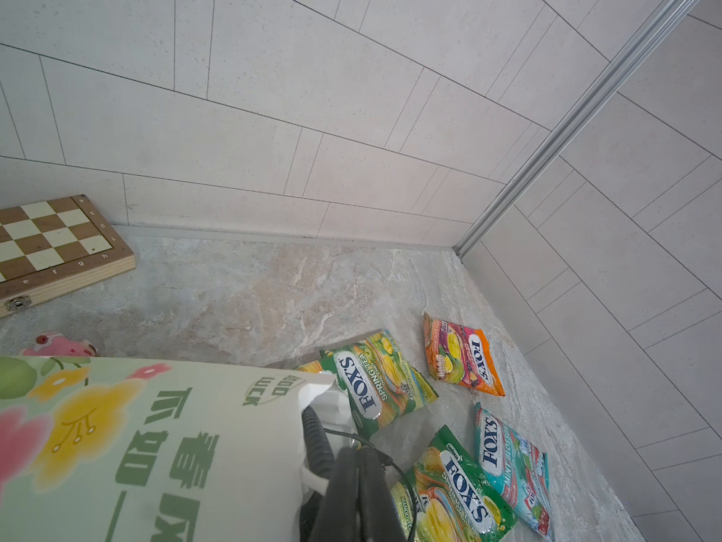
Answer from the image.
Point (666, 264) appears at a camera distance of 573 mm.
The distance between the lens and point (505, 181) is 780 mm.
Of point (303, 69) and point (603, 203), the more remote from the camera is point (603, 203).
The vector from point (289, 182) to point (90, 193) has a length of 285 mm.
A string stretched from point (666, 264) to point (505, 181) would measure 347 mm.
